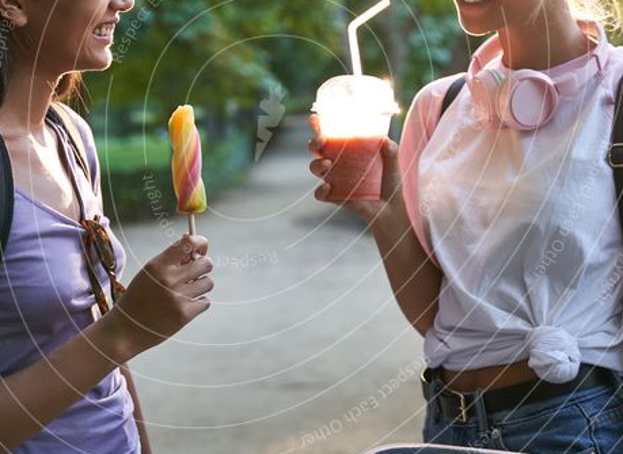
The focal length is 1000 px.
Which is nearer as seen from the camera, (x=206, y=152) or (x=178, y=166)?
(x=178, y=166)

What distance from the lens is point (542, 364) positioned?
1718 millimetres

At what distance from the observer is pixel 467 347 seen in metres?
1.82

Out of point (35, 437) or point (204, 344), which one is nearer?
point (35, 437)

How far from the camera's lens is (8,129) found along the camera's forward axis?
1713 mm

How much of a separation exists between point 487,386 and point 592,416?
18 centimetres

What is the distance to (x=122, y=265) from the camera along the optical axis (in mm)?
1835

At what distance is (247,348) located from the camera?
7.95 metres

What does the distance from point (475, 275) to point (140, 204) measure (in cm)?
1385

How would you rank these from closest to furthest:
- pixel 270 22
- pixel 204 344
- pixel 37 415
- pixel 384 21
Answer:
pixel 37 415 < pixel 204 344 < pixel 270 22 < pixel 384 21

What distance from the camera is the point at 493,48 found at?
76.7 inches

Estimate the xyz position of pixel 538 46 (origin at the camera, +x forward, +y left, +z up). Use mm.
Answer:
(1847, -418, 332)

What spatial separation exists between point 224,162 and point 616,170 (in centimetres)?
1776

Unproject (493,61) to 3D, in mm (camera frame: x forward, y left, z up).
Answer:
(1913, -348, 316)

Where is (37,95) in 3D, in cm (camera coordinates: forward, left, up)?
(179, 50, 24)

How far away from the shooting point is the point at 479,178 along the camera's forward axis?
186cm

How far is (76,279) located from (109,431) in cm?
32

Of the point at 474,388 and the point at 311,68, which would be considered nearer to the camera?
the point at 474,388

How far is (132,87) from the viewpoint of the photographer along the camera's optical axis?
44.0 feet

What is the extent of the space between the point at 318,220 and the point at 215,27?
5.56 m

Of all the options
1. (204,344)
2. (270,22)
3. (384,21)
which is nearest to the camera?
(204,344)

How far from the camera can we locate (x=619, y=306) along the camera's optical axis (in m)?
1.78

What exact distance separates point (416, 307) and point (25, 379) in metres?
0.75
